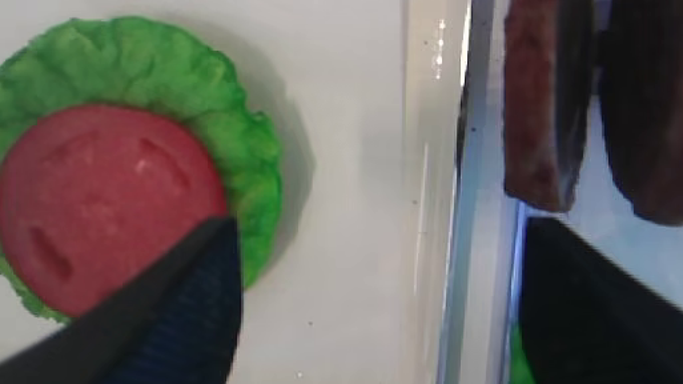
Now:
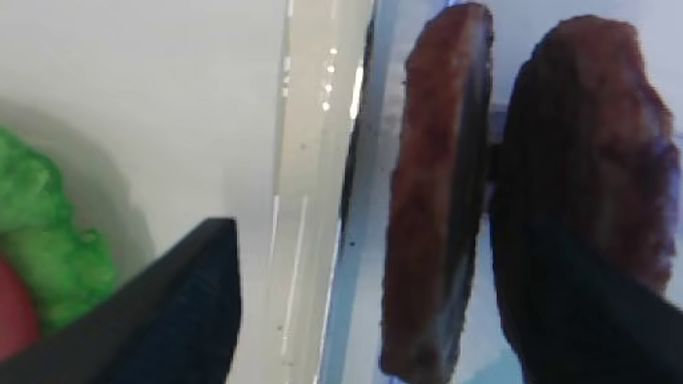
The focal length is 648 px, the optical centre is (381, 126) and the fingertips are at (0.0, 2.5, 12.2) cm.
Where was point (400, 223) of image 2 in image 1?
[514, 57]
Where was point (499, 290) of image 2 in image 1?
[610, 153]
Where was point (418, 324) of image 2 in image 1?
[534, 141]
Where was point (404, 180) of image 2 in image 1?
[515, 22]
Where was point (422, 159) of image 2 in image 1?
[530, 1]
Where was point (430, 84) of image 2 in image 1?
out of view
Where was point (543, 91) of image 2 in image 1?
out of view
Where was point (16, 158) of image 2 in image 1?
[199, 55]
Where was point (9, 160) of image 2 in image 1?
[194, 57]
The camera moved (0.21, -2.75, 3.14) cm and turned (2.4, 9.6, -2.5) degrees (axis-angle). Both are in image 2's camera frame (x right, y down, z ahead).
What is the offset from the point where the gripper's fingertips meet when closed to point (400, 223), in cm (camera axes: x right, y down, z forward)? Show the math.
Match in image 1: (514, 57)
Lens distortion: small
Without the rotation = (514, 57) rotated by (-2.4, -9.6, 2.5) degrees = (406, 89)
Parallax in y = 89 - 223 = -134 px
Pixels from centre = 89 - 126 = -37 px
Depth = (focal length * move down - pixels from centre * move ahead) / parallax = (648 * (-2.75) - (-37) * 3.14) / (-134) = (-1782 - (-116.18)) / (-134) = -1665.82 / (-134) = 12.4 cm
Right of the camera = (x - centre x) * depth / focal length = (400 - 381) * 12.4 / 648 = 0.4 cm
Down from the camera = (y - centre y) * depth / focal length = (223 - 126) * 12.4 / 648 = 1.9 cm
Offset = (right, down, depth) - fingertips = (0.4, 1.9, 12.4) - (0.0, 2.5, 12.2) = (0.4, -0.6, 0.2) cm
Between the fingers? yes
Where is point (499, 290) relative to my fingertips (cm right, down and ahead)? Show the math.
Match in image 1: (610, 153)
Lens distortion: small
Without the rotation = (610, 153) rotated by (-2.4, -9.6, 2.5) degrees = (492, 186)
Parallax in y = 186 - 290 = -104 px
Pixels from centre = 186 - 126 = 60 px
Depth = (focal length * move down - pixels from centre * move ahead) / parallax = (648 * (-2.75) - 60 * 3.14) / (-104) = (-1782 - 188.4) / (-104) = -1970.4 / (-104) = 18.9 cm
Right of the camera = (x - centre x) * depth / focal length = (499 - 381) * 18.9 / 648 = 3.4 cm
Down from the camera = (y - centre y) * depth / focal length = (290 - 126) * 18.9 / 648 = 4.8 cm
Offset = (right, down, depth) - fingertips = (3.4, 4.8, 18.9) - (0.0, 2.5, 12.2) = (3.4, 2.3, 6.7) cm
Between the fingers? no
